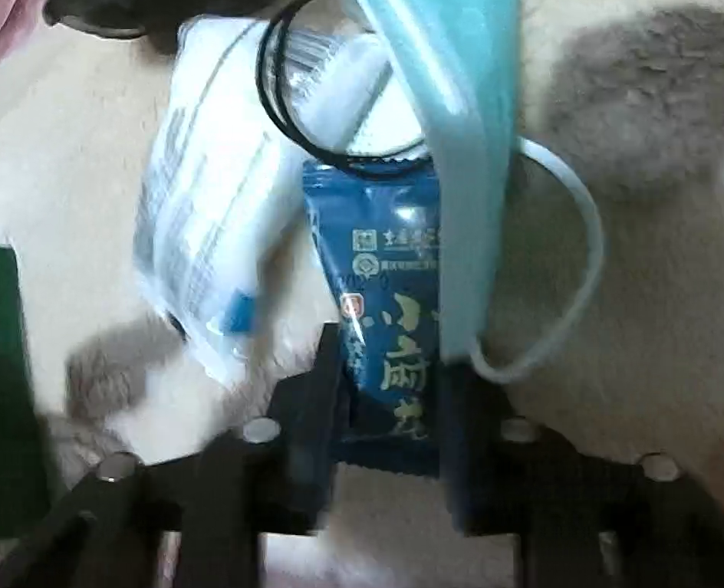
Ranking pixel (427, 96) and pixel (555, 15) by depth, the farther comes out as pixel (555, 15).
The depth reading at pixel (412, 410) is 10.1 cm.
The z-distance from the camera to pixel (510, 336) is 10.6 cm.
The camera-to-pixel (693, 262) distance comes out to 8.6 cm.
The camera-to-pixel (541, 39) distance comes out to 9.8 cm.
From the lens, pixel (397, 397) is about 10.1 cm away.
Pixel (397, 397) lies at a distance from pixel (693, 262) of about 7.3 cm.
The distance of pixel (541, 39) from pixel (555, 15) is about 0.8 cm.
